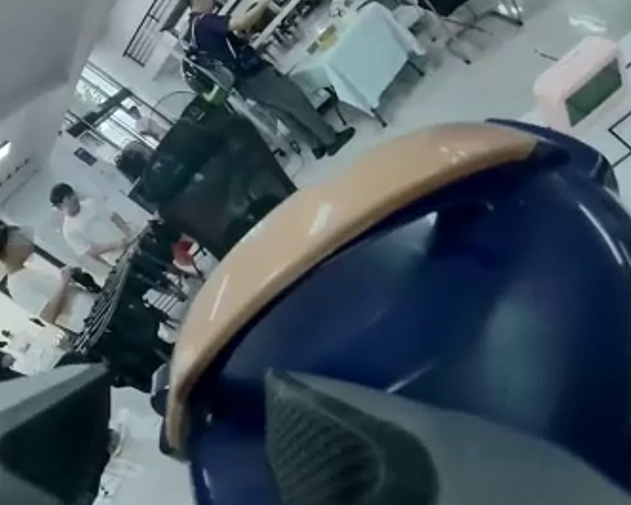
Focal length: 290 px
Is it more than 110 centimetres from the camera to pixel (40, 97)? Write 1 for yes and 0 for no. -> 1
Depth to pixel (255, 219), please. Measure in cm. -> 110.6 centimetres
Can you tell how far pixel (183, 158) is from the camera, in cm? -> 88.7 centimetres
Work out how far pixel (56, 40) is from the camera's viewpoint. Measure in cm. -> 172.0 centimetres
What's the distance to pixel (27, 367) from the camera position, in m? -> 2.289 metres
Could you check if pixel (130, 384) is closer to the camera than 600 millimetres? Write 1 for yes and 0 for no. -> 0
